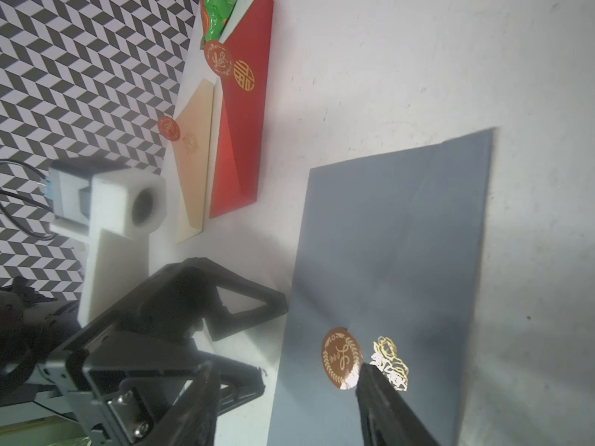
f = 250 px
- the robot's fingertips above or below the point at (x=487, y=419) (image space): above
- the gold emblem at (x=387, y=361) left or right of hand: right
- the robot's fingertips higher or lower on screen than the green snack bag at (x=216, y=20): lower
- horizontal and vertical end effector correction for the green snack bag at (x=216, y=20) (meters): left: 0.090, up: 0.185
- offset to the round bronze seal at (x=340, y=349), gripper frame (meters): right: 0.036, down: 0.029, forward: 0.036
